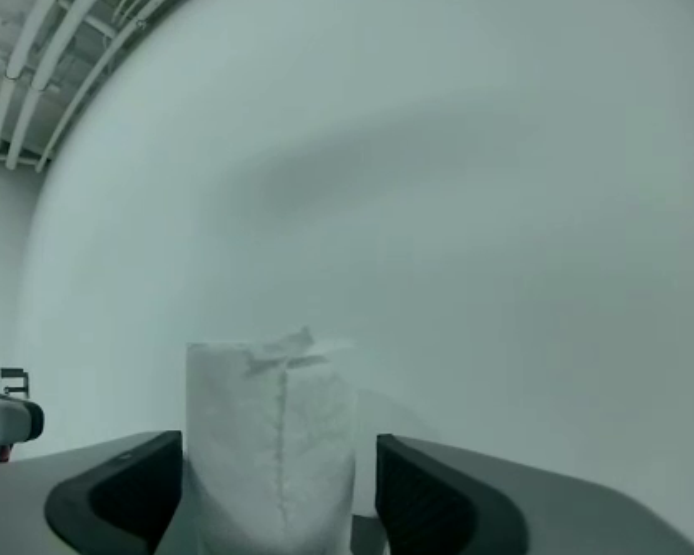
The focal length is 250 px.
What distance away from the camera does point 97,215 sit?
0.317 meters

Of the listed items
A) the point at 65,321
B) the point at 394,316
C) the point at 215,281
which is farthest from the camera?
the point at 65,321

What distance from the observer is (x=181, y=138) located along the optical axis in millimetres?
264

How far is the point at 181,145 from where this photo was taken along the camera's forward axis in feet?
0.853

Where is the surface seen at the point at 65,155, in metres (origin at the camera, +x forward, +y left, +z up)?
(0.654, 1.230, 0.645)

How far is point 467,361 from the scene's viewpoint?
0.132 metres

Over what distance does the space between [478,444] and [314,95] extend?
0.941 ft

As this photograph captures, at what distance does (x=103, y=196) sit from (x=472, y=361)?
1.908ft

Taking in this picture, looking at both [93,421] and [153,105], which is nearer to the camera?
[93,421]

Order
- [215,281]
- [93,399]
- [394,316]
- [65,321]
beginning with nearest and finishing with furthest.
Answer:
[394,316] → [215,281] → [93,399] → [65,321]

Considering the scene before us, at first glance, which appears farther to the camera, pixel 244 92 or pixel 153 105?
pixel 153 105

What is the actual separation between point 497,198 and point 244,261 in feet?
0.585

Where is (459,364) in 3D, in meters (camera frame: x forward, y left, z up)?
(0.133, -0.063, -0.045)

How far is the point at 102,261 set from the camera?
0.270 meters

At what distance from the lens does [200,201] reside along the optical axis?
221 mm

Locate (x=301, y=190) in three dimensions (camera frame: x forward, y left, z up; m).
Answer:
(0.187, 0.033, 0.067)

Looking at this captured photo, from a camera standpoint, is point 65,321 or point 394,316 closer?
point 394,316

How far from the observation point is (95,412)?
0.674 ft

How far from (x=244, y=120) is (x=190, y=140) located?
0.297 ft

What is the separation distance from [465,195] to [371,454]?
0.168 meters

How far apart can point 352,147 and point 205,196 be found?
0.488 ft

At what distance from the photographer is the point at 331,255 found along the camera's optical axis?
16.8 centimetres

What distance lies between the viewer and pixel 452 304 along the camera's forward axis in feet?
0.464
